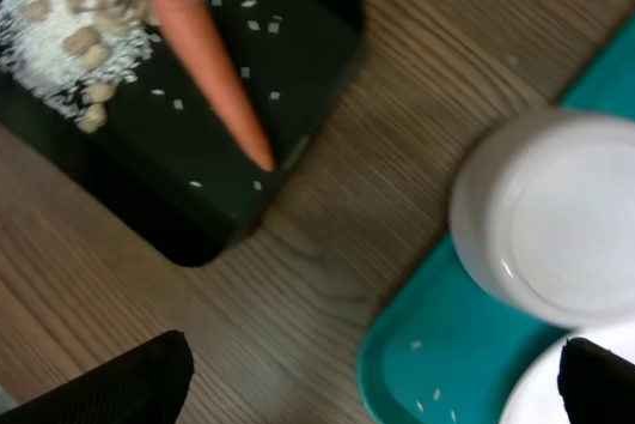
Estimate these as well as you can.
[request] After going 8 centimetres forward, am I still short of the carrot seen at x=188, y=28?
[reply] yep
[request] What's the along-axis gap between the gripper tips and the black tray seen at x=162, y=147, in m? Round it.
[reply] 0.19 metres along the approach axis.
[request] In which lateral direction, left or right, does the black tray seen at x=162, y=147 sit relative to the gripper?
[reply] The answer is left.
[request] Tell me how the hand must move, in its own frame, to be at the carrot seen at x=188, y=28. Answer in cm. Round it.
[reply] It's 11 centimetres to the left, 7 centimetres up and 18 centimetres forward.
